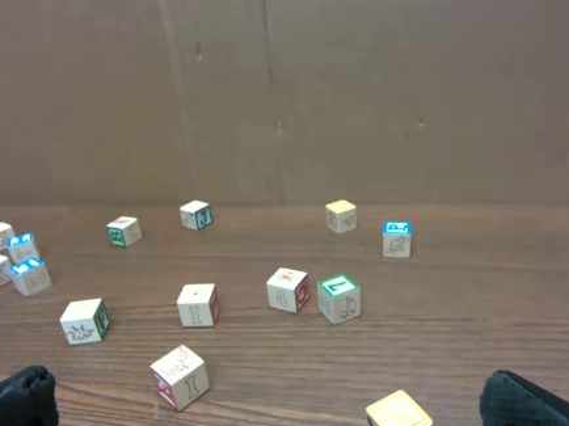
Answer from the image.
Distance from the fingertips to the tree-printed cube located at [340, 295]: 29.7 centimeters.
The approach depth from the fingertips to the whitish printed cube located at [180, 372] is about 17.5 centimeters.
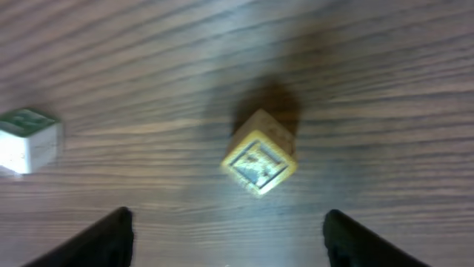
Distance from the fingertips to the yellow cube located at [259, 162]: 3.7 centimeters.
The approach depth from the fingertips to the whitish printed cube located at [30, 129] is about 7.2 centimeters.
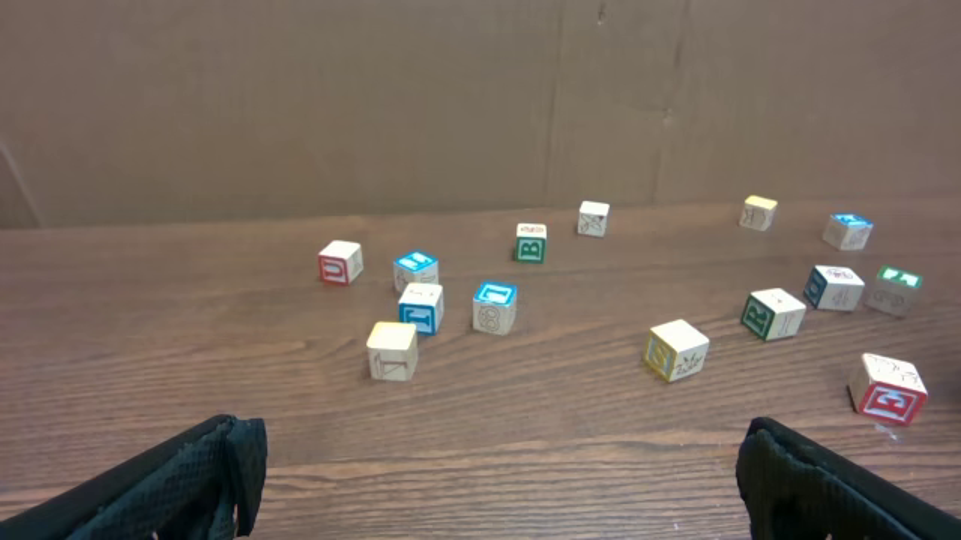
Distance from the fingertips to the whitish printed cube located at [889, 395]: 34.8 centimeters.
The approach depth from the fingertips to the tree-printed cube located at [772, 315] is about 26.0 centimeters.
